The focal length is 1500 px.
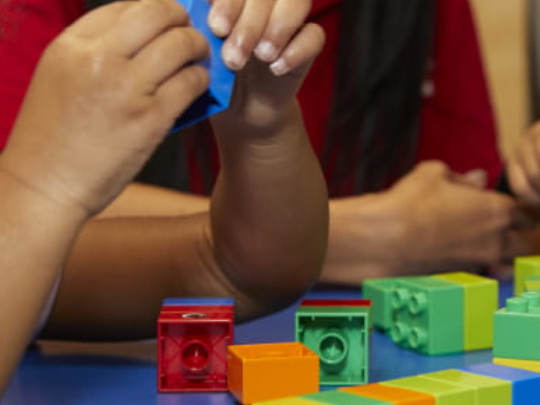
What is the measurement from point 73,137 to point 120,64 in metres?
0.04

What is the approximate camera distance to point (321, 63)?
1.56 meters

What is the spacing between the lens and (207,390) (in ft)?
2.71

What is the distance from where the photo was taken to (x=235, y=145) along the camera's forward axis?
3.07ft

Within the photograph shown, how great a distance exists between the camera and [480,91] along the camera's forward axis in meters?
1.68

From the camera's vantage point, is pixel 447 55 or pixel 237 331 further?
pixel 447 55

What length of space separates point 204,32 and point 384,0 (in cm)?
83

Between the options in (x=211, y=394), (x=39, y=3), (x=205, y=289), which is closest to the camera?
(x=211, y=394)

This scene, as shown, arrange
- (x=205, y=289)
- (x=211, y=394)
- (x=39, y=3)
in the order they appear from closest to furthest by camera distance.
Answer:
(x=211, y=394)
(x=205, y=289)
(x=39, y=3)

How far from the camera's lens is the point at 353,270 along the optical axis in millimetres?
1194

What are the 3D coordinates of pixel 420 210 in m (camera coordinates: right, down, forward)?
(0.12, 0.01, 1.21)

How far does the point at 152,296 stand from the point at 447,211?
1.07 ft

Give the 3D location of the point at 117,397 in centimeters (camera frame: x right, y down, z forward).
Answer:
(-8, 10, 83)

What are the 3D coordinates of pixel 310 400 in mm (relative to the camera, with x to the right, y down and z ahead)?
(18, 85, 657)

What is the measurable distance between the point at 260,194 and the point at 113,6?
25 cm

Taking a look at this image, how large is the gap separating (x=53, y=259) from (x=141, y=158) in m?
0.06

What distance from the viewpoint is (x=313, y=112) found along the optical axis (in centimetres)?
155

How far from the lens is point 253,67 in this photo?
2.90 feet

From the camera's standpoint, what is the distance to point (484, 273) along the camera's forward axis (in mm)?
1244

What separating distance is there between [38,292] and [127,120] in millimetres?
86

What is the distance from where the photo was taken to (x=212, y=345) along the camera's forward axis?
2.70 ft

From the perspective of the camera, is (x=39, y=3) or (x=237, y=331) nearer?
(x=237, y=331)

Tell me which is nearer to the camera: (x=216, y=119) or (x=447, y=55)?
(x=216, y=119)
